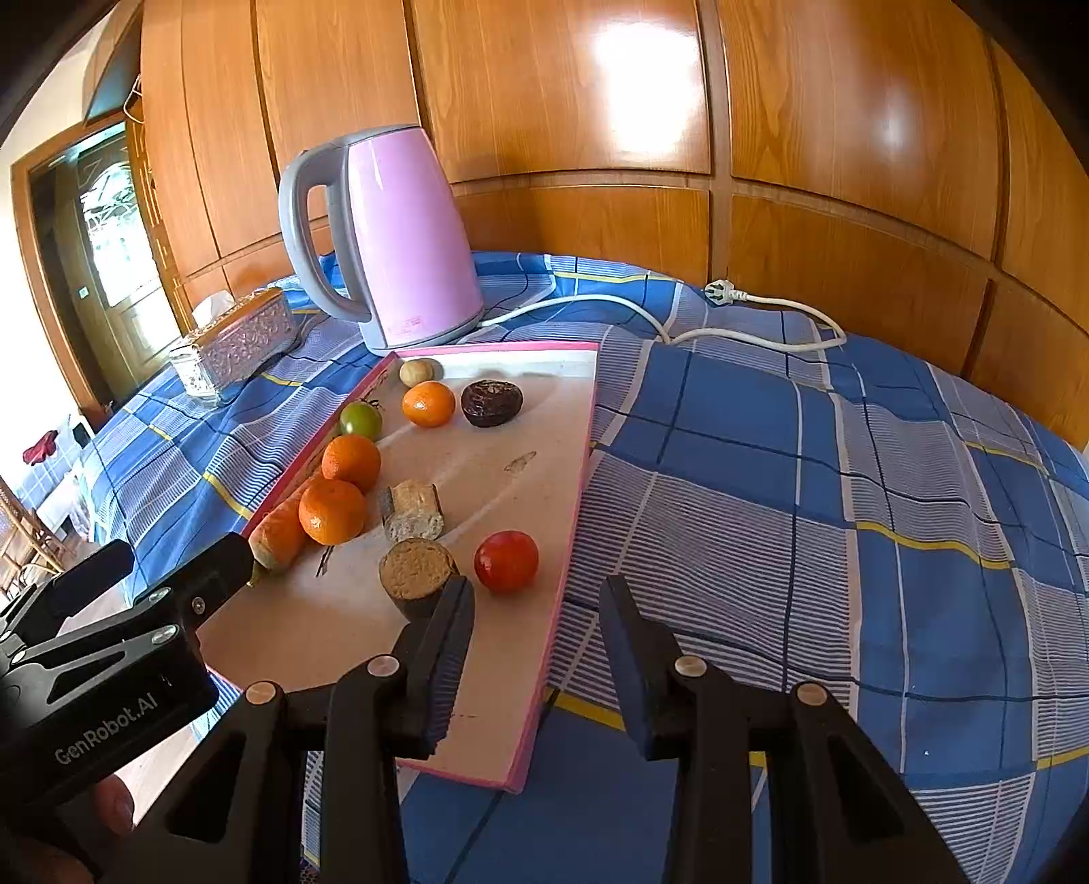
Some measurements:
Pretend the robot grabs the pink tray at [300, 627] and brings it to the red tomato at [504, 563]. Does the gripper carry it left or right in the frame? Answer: Right
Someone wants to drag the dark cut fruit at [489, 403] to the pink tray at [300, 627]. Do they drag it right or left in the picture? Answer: Left
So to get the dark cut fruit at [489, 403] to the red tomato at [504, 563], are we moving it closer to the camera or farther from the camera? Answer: Closer
